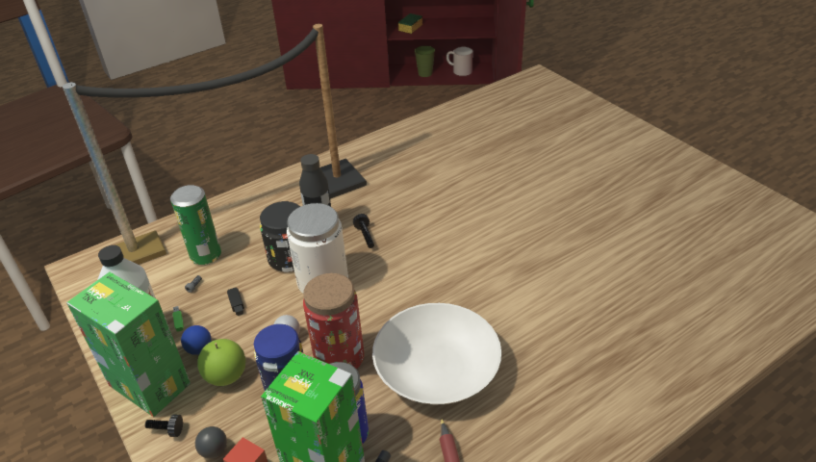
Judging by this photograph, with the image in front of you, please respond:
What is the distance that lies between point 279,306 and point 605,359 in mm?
497

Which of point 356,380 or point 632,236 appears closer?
point 356,380

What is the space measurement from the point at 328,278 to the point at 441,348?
0.668 feet

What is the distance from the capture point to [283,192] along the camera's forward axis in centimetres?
133.5

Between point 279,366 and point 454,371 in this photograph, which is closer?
point 279,366

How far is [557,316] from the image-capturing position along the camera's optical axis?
1.076 metres

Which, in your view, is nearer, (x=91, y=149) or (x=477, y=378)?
(x=477, y=378)

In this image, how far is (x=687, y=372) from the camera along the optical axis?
3.242 ft

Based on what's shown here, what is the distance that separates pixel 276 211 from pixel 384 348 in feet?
0.969

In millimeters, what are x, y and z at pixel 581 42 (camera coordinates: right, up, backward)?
(771, 835, -3157)

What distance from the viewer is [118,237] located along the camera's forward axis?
125.6 cm

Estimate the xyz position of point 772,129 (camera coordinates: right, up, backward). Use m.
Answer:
(1.324, 0.369, -2.587)

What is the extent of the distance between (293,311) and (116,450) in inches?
34.08

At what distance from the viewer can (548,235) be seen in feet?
3.989

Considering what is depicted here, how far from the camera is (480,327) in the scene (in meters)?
1.026

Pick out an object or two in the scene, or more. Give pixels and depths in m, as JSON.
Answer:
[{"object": "ball", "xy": [211, 442], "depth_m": 0.892}, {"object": "jar", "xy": [333, 320], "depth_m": 0.925}]

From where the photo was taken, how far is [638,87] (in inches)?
112.20

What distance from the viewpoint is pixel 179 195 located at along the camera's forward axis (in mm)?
1119
